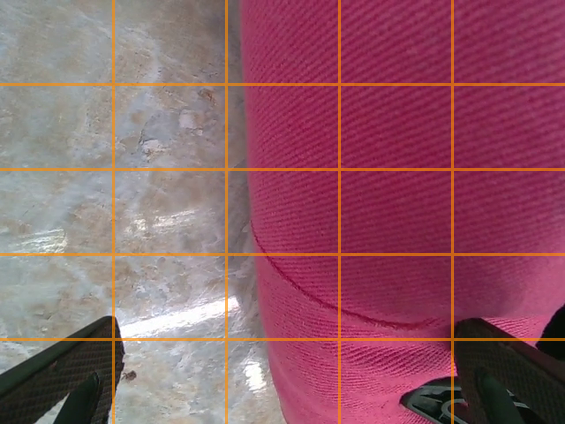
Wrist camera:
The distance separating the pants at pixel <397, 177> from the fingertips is 52 mm.
